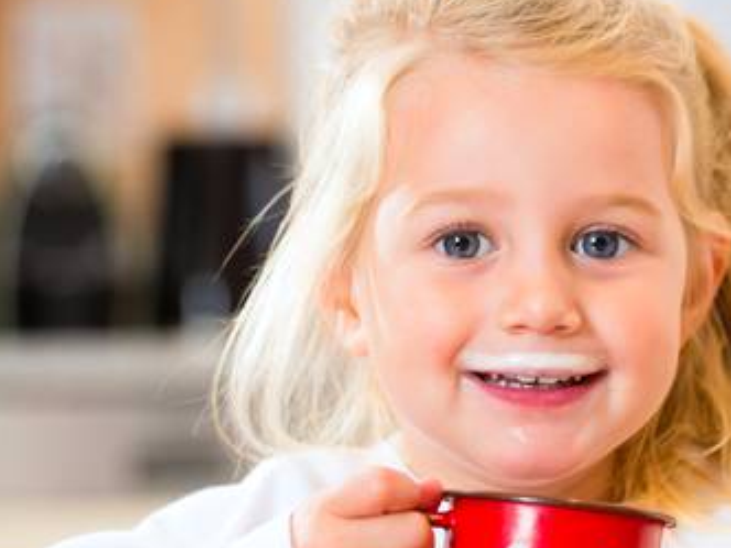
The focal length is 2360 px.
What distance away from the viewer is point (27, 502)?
3275mm

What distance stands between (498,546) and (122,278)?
2702mm

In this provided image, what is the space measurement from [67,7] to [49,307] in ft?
2.10

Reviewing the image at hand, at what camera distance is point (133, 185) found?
12.9 feet

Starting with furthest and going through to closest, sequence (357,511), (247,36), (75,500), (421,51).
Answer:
1. (247,36)
2. (75,500)
3. (421,51)
4. (357,511)

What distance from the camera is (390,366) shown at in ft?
4.09

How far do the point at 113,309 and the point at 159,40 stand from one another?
543 millimetres

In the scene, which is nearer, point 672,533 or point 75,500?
point 672,533

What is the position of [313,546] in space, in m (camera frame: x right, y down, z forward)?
(-0.02, 0.13, 1.09)

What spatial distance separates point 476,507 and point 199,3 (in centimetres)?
296

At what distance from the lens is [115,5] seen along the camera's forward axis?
3.94 m

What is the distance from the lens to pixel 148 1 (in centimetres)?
394

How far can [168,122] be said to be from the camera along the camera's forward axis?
3914mm

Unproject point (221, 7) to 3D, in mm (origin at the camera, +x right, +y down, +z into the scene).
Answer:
(-238, -441, 3925)

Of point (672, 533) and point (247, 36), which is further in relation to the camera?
point (247, 36)

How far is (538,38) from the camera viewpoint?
4.08 feet

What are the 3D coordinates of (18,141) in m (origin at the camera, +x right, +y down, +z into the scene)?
(-0.56, -0.22, 3.88)

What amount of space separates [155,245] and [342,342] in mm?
2387

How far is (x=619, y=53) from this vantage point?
125 centimetres

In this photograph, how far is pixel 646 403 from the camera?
48.1 inches

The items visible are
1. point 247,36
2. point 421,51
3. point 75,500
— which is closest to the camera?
point 421,51

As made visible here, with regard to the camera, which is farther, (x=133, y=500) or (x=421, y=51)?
(x=133, y=500)

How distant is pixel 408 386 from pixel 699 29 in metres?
0.30
